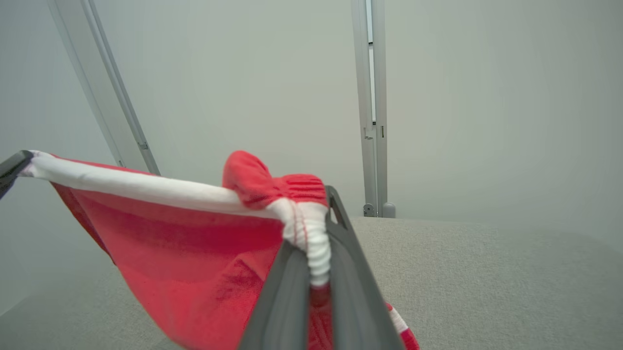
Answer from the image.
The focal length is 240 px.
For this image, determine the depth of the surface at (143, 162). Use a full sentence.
The surface at (143, 162) is at a depth of 108.7 centimeters.

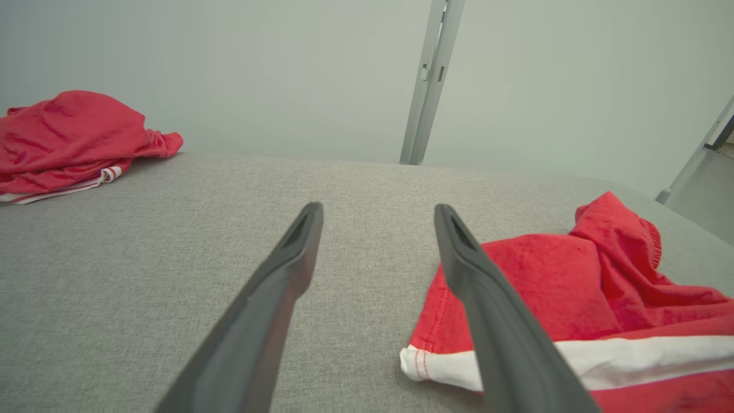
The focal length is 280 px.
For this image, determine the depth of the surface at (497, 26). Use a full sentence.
The surface at (497, 26) is at a depth of 65.2 centimeters.

